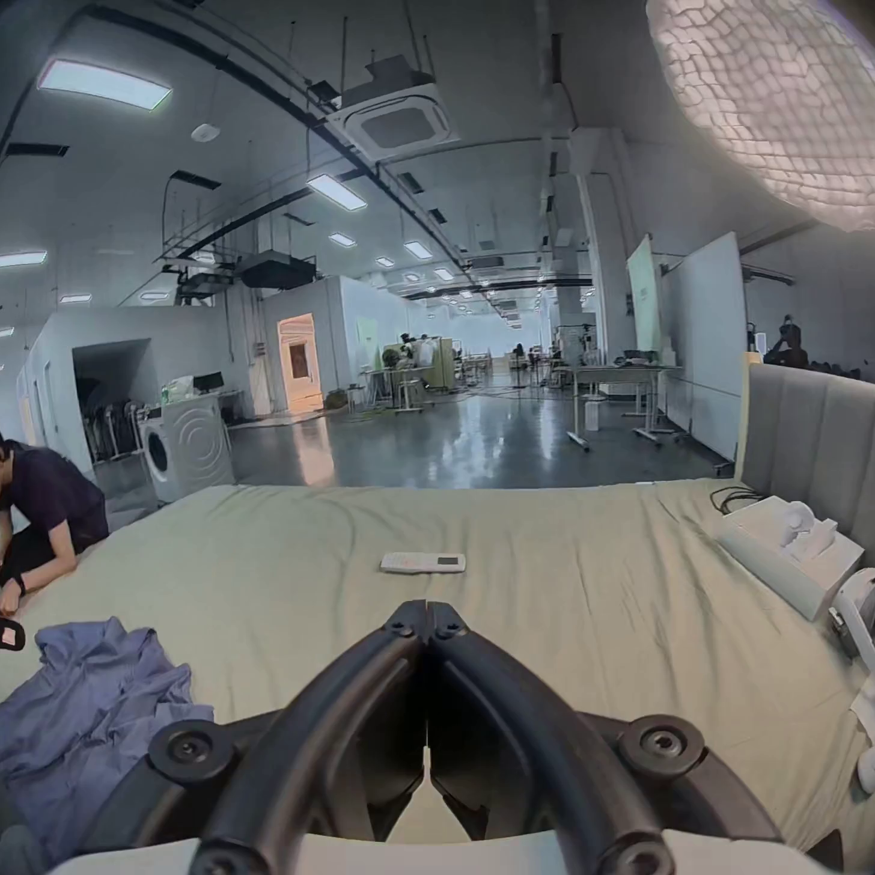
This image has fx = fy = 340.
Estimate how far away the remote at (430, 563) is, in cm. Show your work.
Actual span ≈ 15.9 cm
Endpoints: (381, 563), (464, 563)
Span in the image = 464 - 381 = 83 px
Depth = focal length × actual span / span in the image = 340 × 15.9 / 83 = 65.1 cm
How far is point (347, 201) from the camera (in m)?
4.032
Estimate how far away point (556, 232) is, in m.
5.709
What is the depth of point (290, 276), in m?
6.342
